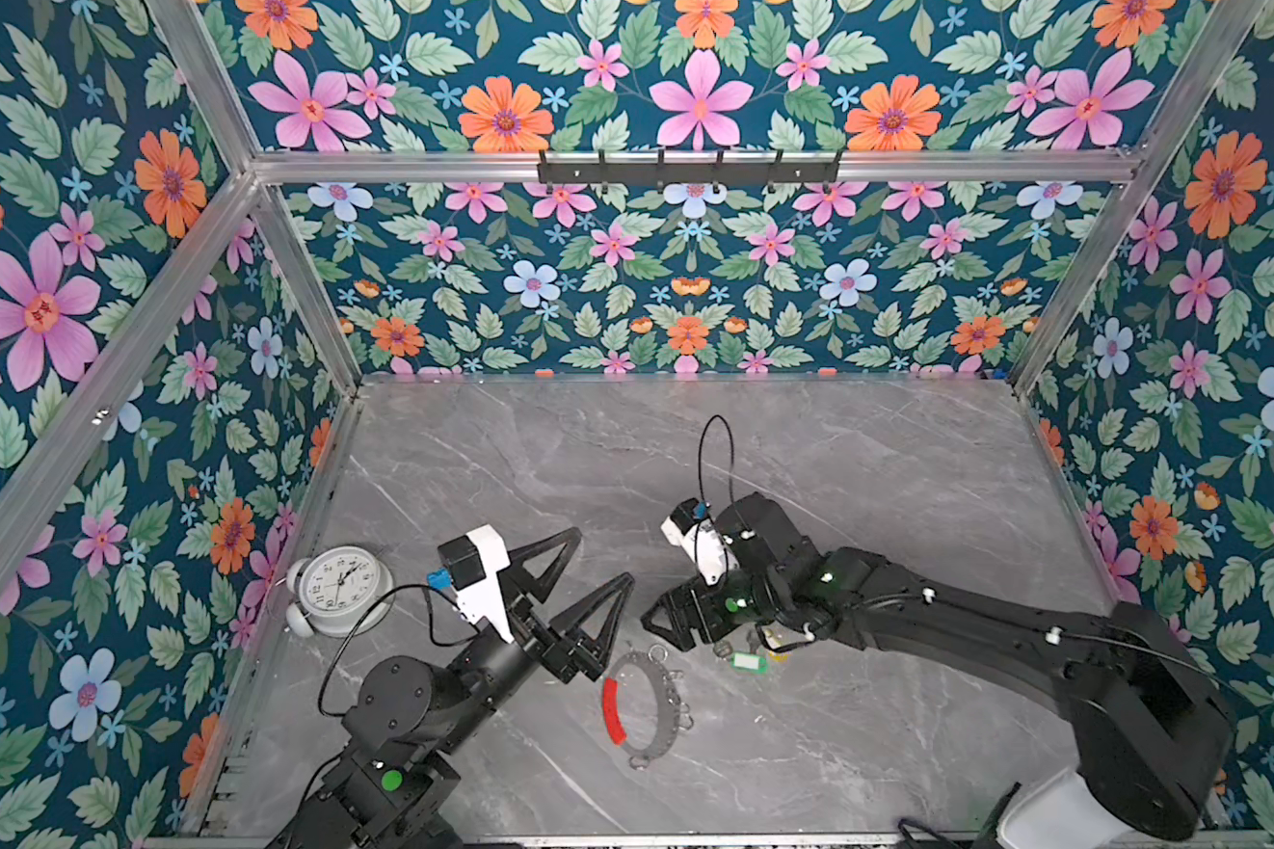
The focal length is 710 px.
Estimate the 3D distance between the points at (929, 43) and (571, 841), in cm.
101.7
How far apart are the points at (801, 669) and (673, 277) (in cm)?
61.3
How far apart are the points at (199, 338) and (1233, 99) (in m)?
1.280
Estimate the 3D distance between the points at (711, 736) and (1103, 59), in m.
0.956
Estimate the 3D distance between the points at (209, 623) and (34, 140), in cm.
57.2
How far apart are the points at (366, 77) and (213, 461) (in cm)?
52.6
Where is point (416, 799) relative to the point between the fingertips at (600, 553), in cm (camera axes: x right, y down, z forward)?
-13.8, 17.9, -8.3
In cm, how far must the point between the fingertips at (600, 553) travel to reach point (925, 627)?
27.6
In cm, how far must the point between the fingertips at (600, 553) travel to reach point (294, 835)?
31.0
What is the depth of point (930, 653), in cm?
56.7
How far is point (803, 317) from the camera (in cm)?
117.4
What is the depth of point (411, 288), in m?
1.125
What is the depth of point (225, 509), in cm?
94.2
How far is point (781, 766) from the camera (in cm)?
83.8
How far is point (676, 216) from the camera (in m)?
1.032
